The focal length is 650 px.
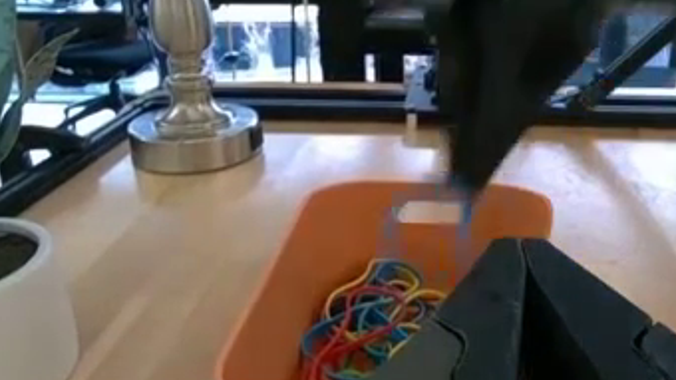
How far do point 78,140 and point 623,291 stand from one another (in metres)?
0.528

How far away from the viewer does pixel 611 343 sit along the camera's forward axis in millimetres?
66

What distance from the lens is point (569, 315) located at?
0.246 feet

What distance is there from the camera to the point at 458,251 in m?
0.402

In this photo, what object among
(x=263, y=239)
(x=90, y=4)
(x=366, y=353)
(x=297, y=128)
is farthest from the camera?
(x=90, y=4)

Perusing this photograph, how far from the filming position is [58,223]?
0.556 meters

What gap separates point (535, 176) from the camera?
593 millimetres

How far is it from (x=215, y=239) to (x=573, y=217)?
286 millimetres

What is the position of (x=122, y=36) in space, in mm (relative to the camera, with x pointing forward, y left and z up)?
(2205, 687, 500)

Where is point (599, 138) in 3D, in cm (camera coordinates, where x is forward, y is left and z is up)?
(67.7, -28.9, 5.7)

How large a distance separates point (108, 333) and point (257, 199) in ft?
0.636

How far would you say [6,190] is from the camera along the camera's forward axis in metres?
0.586

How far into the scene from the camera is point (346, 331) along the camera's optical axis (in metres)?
0.347

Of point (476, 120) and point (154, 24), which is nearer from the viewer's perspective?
point (476, 120)

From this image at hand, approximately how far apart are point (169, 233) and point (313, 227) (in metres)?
0.192

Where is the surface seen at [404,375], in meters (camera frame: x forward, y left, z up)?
(0.063, -0.007, -0.018)

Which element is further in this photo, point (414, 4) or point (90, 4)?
point (90, 4)

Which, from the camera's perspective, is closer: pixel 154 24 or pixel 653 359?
pixel 653 359

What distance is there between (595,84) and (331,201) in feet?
1.536

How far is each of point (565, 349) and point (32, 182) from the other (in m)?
0.603

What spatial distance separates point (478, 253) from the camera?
0.401m

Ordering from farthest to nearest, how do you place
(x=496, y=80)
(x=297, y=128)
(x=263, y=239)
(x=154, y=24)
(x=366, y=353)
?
(x=297, y=128) → (x=154, y=24) → (x=263, y=239) → (x=366, y=353) → (x=496, y=80)

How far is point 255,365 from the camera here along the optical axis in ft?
0.922
